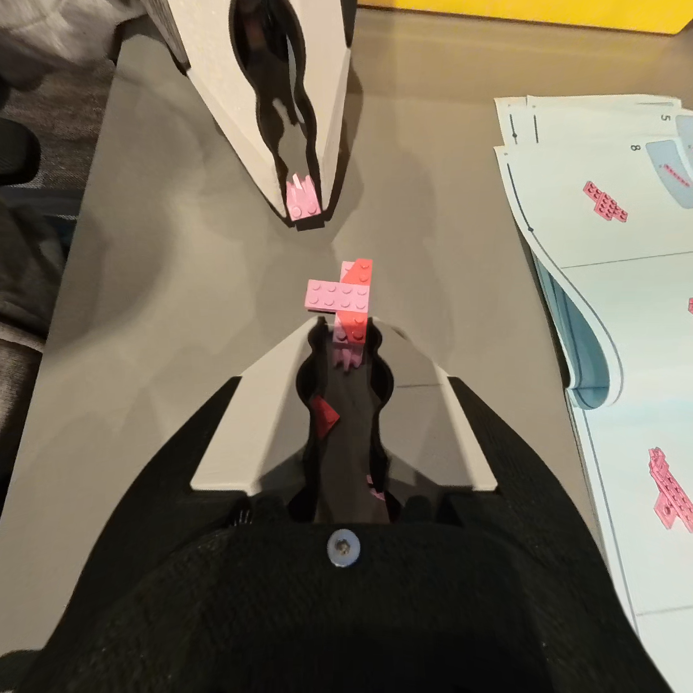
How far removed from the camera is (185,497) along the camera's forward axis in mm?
62

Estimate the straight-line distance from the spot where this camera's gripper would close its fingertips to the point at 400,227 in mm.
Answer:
67

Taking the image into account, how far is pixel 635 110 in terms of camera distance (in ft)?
0.645

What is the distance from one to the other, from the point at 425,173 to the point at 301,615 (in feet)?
0.682

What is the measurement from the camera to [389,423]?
0.257ft

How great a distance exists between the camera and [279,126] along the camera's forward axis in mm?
183

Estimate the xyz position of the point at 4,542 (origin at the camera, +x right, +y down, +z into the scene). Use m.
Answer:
(-0.149, 0.086, 0.127)

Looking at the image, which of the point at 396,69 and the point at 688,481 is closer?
the point at 688,481

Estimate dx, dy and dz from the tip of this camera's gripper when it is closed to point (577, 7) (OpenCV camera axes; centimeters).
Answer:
(15.9, -21.9, 4.6)

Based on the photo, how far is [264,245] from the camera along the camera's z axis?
16.4cm

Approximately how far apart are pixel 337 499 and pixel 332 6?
8.30 inches

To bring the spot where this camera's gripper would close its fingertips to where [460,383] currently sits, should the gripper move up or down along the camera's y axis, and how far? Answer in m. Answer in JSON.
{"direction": "down", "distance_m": 0.025}

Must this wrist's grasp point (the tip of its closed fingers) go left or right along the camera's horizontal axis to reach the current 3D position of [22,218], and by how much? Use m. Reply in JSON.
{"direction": "left", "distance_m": 0.260}

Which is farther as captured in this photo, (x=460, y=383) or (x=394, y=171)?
(x=394, y=171)

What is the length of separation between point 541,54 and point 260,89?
0.198 metres

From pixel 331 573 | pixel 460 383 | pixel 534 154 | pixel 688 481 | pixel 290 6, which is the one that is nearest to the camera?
pixel 331 573

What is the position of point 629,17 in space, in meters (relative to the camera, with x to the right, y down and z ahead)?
(0.198, -0.231, 0.204)

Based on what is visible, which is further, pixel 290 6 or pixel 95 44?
pixel 95 44

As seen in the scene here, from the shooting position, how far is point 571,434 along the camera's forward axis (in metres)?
0.149

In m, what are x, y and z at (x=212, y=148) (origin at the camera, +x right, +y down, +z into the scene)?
(-0.082, -0.121, 0.177)

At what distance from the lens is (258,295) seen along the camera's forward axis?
0.518 ft

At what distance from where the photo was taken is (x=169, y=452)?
2.80 inches

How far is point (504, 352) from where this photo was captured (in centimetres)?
15.7

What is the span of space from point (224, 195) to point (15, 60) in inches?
8.05

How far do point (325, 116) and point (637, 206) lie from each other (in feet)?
0.630

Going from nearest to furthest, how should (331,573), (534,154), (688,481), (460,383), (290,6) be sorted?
(331,573) → (460,383) → (290,6) → (688,481) → (534,154)

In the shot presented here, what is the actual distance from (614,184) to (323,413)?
0.227 metres
